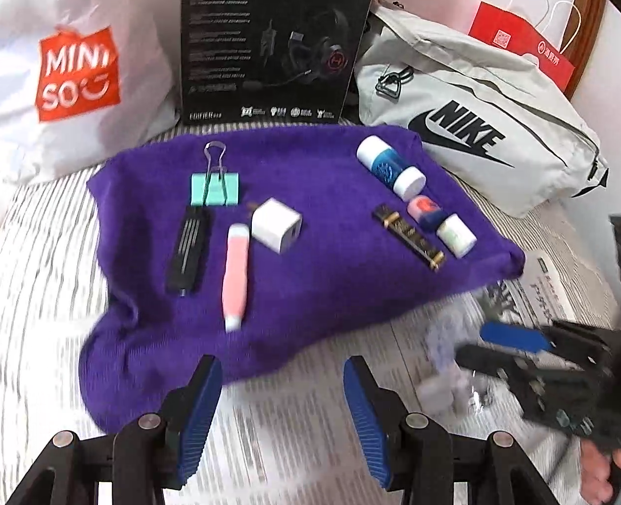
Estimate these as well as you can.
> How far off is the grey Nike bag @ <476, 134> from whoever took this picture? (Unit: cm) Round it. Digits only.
32
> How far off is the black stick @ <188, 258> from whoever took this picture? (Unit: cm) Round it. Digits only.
20
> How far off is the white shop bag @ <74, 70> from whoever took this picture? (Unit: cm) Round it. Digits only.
17
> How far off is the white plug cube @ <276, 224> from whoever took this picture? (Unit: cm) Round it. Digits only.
22
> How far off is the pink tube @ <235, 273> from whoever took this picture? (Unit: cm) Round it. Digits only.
20
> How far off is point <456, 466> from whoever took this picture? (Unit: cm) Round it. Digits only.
6
